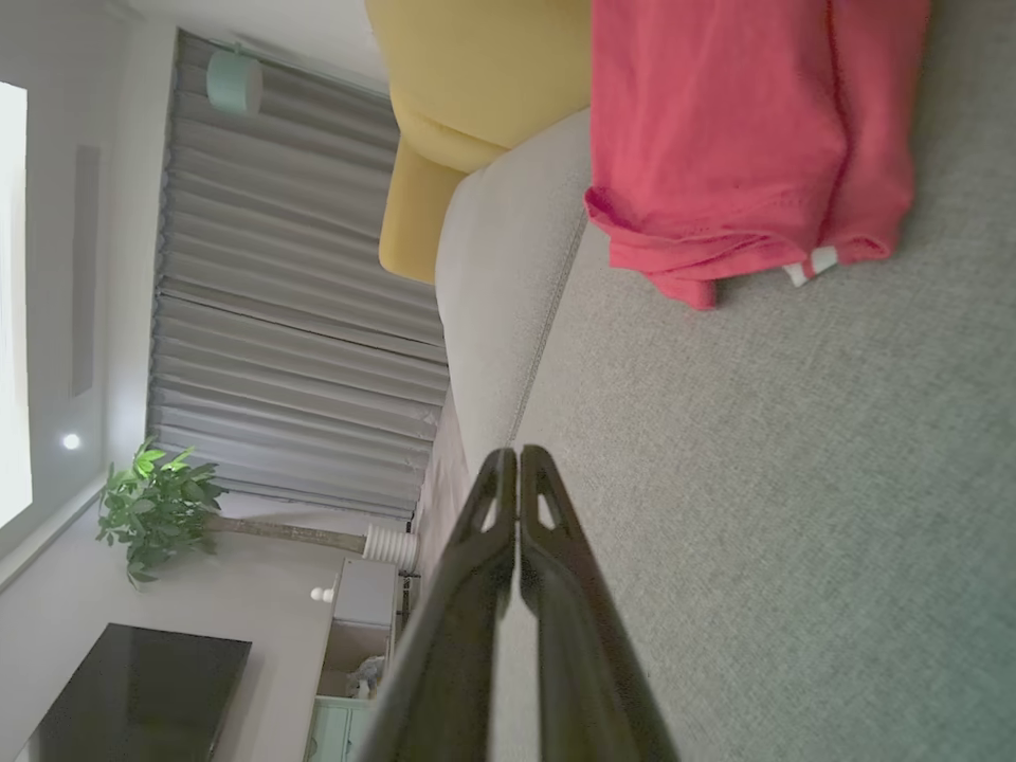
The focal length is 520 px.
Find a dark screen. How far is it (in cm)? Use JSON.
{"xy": [141, 692], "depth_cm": 235.7}
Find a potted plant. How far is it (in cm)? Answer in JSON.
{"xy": [158, 508], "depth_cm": 305.7}
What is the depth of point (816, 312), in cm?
15.7
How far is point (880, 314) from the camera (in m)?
0.138
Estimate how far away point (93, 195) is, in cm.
300.0
